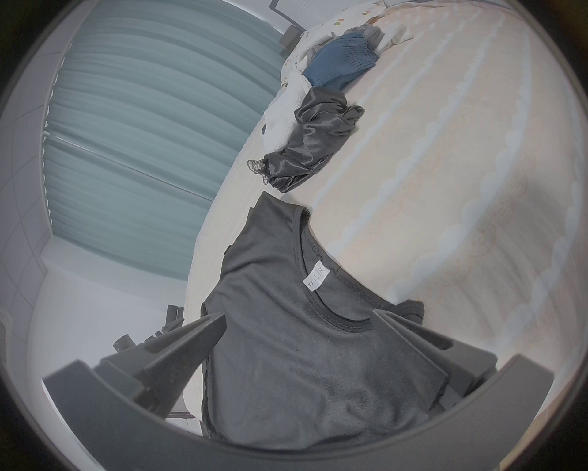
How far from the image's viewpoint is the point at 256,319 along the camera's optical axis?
0.754 feet

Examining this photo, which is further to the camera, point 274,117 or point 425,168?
point 274,117

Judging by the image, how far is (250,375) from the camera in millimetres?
197

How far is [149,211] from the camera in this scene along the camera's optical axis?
55.05 inches

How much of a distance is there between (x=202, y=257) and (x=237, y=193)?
0.48 metres

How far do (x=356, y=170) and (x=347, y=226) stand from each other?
0.07 metres

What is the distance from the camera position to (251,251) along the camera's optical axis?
0.29 m

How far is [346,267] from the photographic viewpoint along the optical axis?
150 mm

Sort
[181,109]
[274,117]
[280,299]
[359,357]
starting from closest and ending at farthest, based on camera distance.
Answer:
[359,357], [280,299], [274,117], [181,109]

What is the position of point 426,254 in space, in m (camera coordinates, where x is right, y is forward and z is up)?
(0.101, 0.098, -0.014)

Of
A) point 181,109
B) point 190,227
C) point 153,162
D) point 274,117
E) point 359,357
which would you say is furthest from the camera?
point 190,227

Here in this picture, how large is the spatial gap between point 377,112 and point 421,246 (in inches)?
7.67

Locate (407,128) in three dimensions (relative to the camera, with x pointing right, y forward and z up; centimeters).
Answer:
(12.8, 13.2, 12.1)

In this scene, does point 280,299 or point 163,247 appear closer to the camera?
point 280,299

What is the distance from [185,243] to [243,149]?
1575mm

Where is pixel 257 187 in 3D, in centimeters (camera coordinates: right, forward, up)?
(-9.8, 42.3, 13.2)

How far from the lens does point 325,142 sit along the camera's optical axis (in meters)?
0.20

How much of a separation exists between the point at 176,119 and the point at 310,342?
1.70 meters

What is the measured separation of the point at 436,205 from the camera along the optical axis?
0.326 feet

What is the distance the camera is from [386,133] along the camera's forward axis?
154 mm

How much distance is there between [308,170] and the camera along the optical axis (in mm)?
230

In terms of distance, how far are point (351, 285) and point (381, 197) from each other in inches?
3.55

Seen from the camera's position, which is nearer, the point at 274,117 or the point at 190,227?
the point at 274,117
